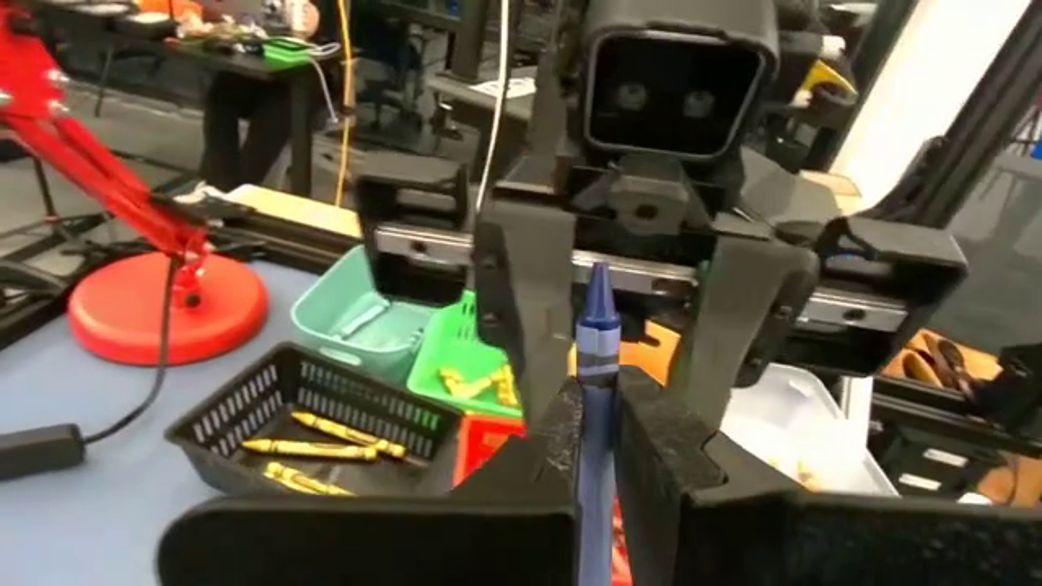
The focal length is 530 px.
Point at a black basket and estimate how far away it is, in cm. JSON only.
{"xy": [295, 381], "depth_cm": 40.5}
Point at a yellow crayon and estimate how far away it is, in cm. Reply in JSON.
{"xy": [310, 420], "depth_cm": 39.8}
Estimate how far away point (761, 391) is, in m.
0.515
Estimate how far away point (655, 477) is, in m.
0.065
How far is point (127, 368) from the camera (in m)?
0.410
